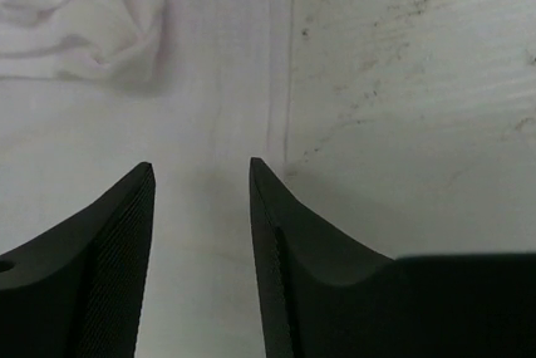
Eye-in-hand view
approach-axis distance from the jaw tips to the white garment near column 29, row 150 = 5.6 cm
the white garment near column 29, row 150 offset left or right of the fingertips = left 8.4 cm
